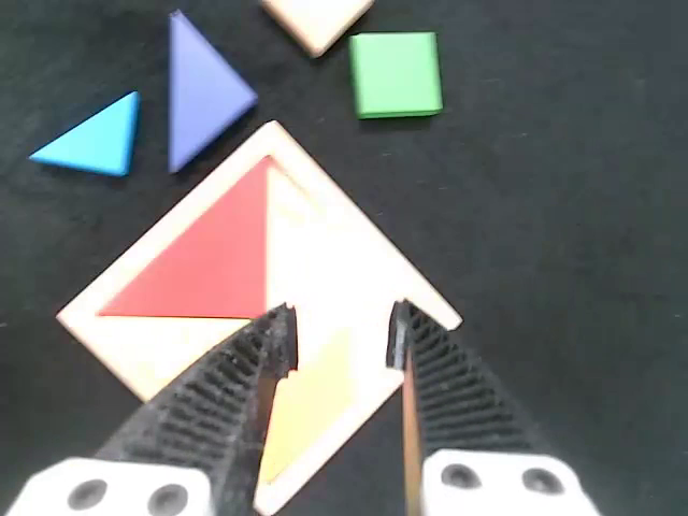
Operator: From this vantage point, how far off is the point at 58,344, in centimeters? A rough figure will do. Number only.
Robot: 20
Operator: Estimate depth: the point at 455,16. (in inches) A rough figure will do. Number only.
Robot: 9
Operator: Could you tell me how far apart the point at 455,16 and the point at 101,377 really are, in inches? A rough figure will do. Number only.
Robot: 9
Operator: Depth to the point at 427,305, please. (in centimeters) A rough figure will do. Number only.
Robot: 22
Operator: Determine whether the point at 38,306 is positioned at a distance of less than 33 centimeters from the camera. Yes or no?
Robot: Yes.
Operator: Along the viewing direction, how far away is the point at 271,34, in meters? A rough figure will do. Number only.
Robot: 0.22
